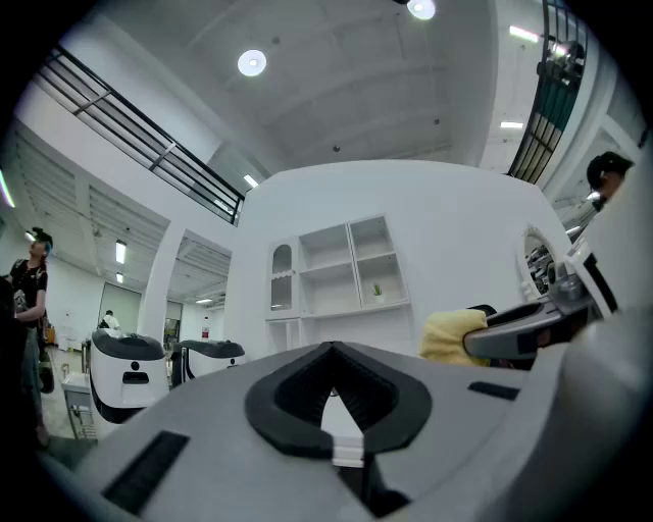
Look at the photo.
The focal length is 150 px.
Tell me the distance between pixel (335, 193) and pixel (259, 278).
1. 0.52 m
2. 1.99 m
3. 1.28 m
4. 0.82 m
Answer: 3. 1.28 m
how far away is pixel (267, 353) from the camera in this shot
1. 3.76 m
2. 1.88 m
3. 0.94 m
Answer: 3. 0.94 m
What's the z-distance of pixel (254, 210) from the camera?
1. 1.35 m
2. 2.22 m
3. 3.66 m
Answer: 2. 2.22 m
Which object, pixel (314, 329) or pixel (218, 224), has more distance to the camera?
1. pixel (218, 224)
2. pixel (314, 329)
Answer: 1. pixel (218, 224)
